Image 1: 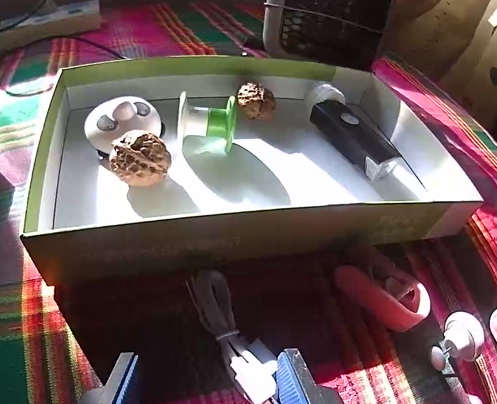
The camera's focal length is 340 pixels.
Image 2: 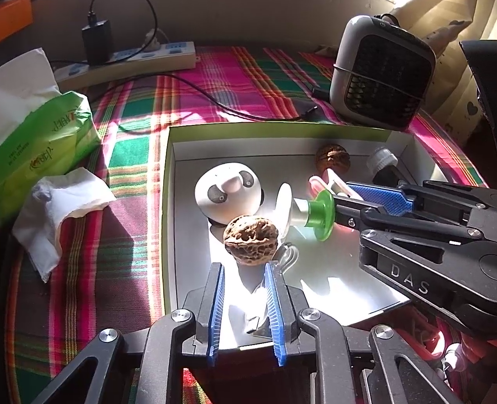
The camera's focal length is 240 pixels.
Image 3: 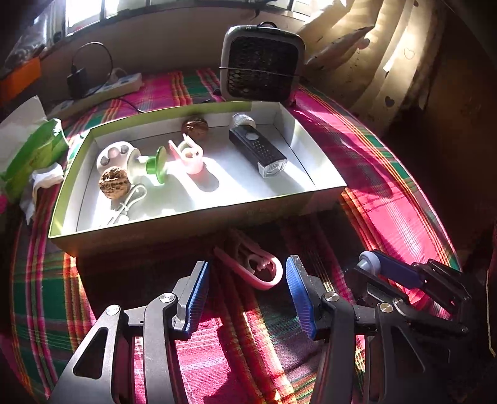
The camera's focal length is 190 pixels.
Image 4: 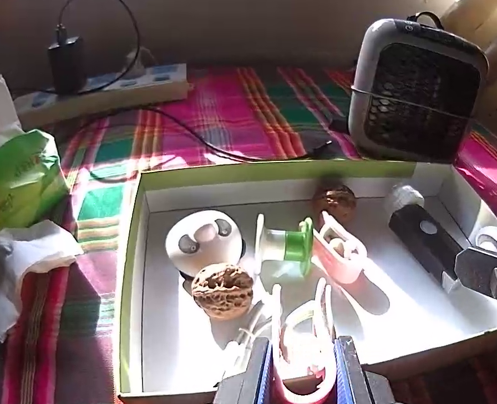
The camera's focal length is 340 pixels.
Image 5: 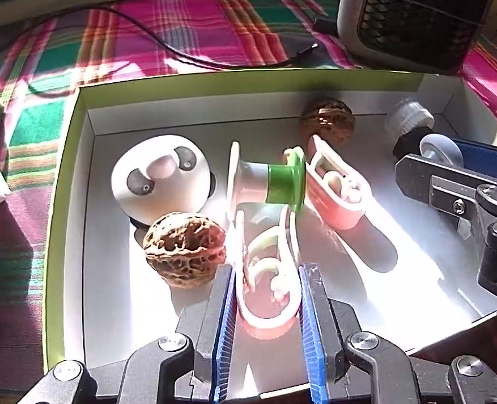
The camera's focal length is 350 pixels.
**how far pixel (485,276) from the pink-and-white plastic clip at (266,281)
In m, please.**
0.070

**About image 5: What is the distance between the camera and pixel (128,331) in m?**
0.124

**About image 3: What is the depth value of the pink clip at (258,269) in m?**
0.121

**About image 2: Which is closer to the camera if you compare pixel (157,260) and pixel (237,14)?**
pixel (157,260)

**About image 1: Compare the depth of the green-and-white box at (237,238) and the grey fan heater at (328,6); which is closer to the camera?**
green-and-white box

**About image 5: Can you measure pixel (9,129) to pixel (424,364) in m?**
0.237

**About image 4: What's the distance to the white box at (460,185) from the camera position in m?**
0.231

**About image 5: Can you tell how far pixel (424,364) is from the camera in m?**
0.071

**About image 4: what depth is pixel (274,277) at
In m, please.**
0.195

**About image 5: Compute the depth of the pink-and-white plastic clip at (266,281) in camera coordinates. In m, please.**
0.116

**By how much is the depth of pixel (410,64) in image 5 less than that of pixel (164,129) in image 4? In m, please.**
0.098

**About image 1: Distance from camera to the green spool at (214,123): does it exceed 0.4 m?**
nope

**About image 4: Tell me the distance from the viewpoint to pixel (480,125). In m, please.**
0.426

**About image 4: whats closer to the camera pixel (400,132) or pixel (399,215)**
pixel (399,215)

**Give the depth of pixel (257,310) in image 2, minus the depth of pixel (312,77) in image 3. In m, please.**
-0.337

